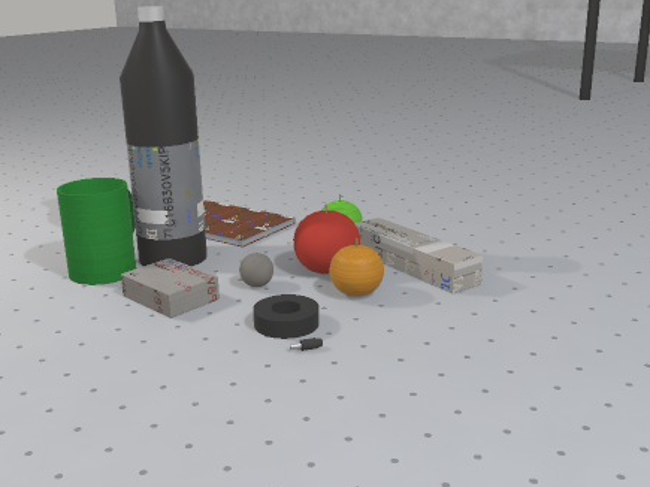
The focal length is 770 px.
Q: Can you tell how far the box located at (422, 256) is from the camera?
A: around 89.0 cm
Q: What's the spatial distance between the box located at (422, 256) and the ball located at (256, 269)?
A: around 19.2 cm
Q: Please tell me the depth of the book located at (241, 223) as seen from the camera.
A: around 108.4 cm
